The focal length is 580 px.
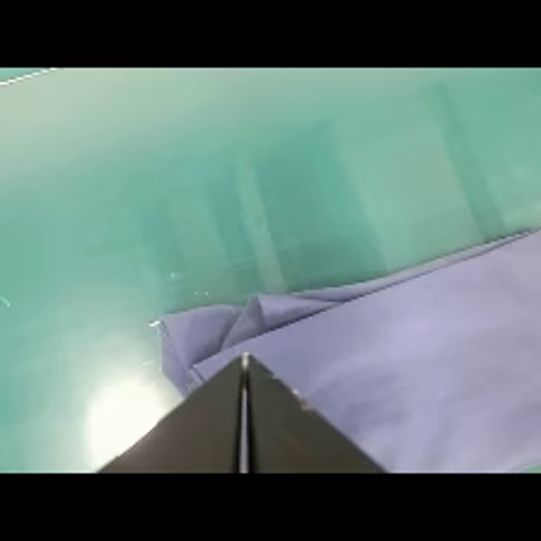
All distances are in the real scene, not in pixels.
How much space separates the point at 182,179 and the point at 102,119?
86 millimetres

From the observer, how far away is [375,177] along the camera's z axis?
1.572 ft

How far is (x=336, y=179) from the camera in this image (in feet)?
1.567

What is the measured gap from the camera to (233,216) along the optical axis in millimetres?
467

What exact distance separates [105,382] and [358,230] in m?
0.230

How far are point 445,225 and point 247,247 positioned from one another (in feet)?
0.531

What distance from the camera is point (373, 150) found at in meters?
0.485

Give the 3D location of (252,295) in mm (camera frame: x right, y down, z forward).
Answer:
(0, 13, 452)

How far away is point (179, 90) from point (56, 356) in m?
0.242

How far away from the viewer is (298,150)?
0.483m

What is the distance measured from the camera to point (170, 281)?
0.453 metres

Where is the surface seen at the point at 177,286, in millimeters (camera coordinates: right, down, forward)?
(-58, 5, 452)

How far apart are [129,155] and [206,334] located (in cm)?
16.3

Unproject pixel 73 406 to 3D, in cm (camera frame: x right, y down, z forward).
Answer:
(-13.2, 9.4, 42.8)

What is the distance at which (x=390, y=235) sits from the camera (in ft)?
1.533

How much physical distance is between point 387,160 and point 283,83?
11.1 cm

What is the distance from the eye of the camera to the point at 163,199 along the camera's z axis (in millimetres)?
469

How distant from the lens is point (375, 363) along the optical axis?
43.5cm
